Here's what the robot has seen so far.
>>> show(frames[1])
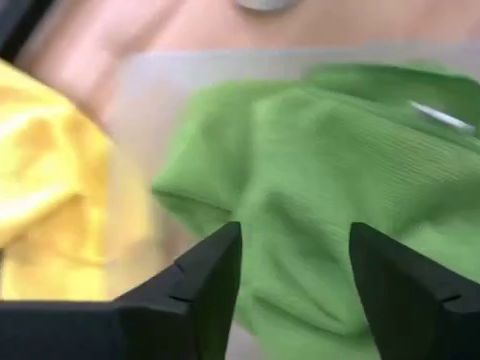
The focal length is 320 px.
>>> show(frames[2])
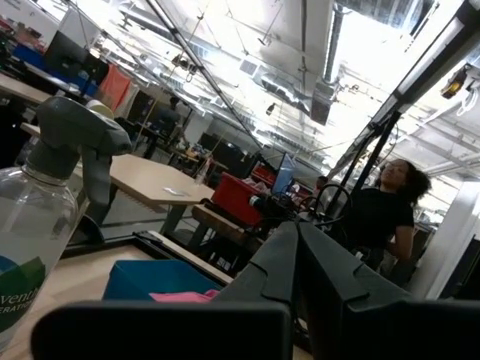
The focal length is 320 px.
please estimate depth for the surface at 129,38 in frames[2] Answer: Maybe 554.4 centimetres.
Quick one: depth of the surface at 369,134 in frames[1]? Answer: Its depth is about 15.5 centimetres.
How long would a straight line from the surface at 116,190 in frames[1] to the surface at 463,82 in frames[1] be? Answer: They're about 24.3 centimetres apart.
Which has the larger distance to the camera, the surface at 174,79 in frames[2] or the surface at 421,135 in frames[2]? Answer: The surface at 174,79 in frames[2] is more distant.
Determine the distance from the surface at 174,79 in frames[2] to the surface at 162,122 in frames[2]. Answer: Straight line: 83.3 centimetres.
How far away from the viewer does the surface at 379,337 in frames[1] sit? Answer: The surface at 379,337 in frames[1] sits about 8.1 centimetres away.
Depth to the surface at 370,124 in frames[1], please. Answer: Depth: 15.6 centimetres.
